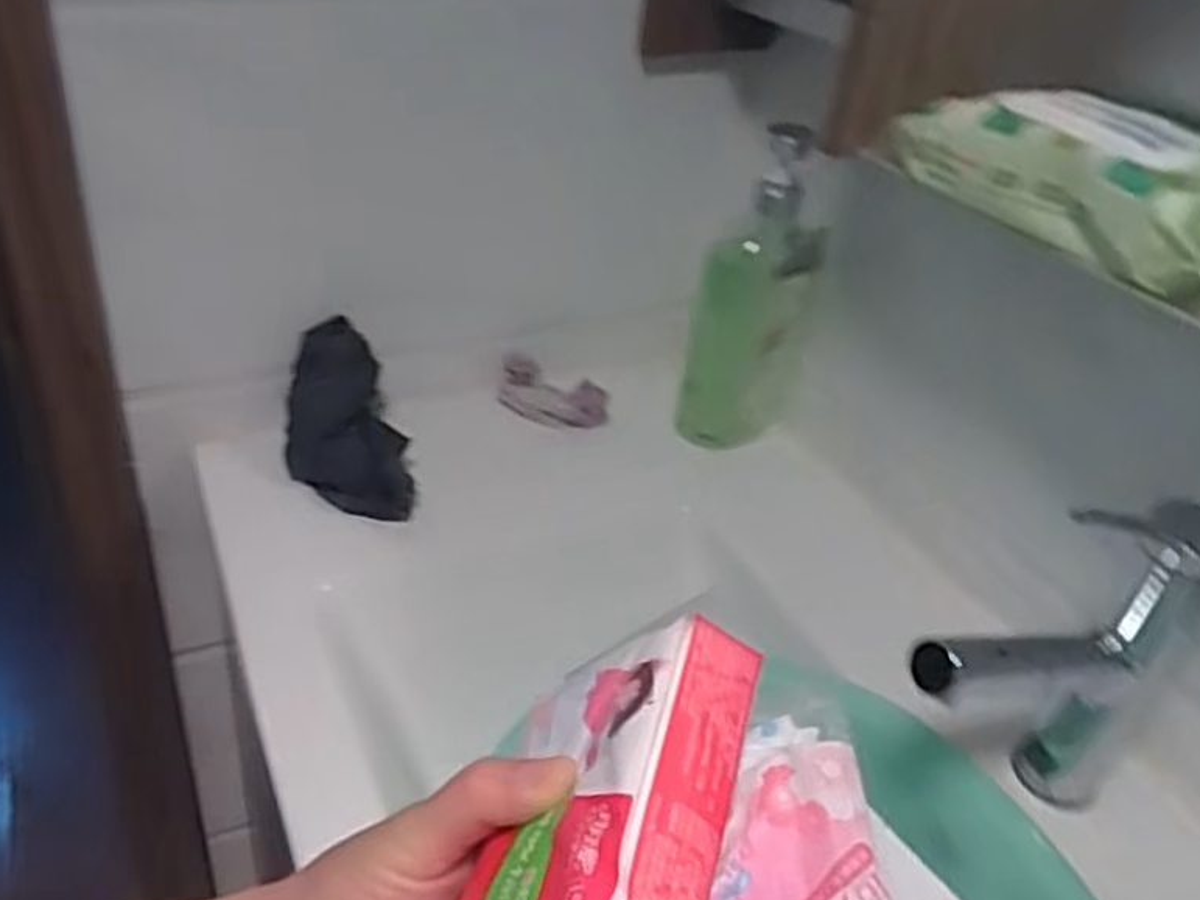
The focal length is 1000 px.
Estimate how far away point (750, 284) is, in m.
0.80
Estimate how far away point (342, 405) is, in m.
0.79
